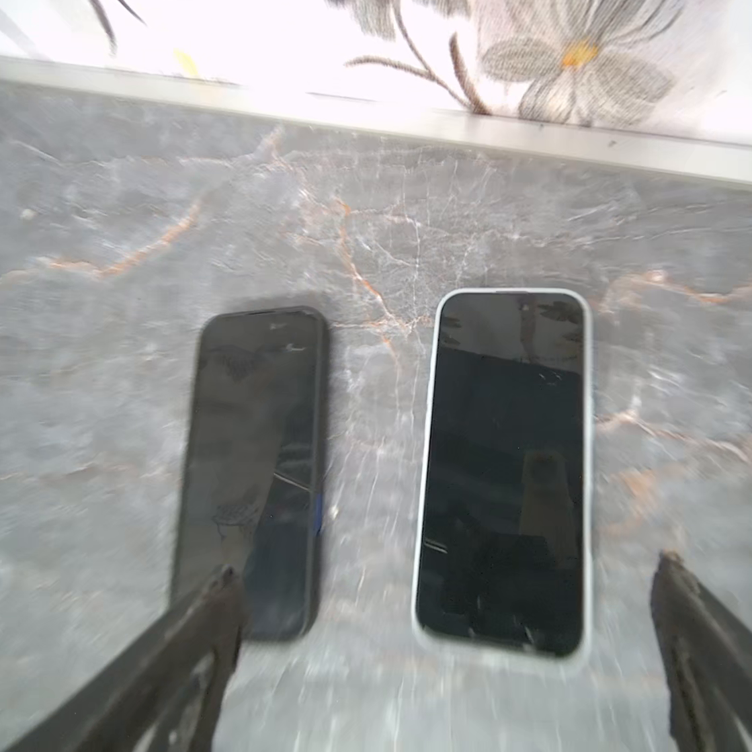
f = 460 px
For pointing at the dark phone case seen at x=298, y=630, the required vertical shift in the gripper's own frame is down.
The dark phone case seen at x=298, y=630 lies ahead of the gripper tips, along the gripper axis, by 65 mm.
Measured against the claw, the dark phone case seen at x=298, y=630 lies left.
